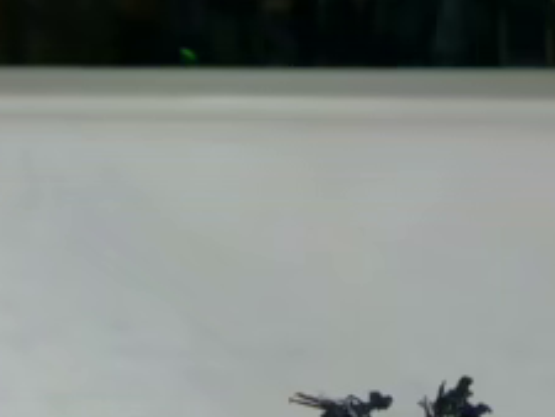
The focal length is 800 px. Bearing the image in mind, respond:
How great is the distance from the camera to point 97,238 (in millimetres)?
671

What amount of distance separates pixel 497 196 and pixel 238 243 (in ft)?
0.68

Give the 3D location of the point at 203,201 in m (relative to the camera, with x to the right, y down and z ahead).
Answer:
(-0.055, -0.006, 0.639)

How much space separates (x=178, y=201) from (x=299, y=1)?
0.43 meters

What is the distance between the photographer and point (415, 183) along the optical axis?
1.961 ft

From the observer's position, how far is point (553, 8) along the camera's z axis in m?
0.92

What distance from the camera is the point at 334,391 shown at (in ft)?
2.28

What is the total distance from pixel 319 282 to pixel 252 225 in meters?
0.07

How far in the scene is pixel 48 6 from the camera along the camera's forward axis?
41.10 inches

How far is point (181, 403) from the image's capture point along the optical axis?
731 mm

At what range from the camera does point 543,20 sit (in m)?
0.93

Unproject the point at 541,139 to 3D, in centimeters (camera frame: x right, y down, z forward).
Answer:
(19.2, -5.0, 56.2)

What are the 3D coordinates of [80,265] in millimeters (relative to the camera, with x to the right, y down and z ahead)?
(-158, 46, 685)

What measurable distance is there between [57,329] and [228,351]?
147mm

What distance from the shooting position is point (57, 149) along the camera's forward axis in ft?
2.11

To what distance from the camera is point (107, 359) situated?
2.370 feet

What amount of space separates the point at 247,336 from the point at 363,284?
112mm
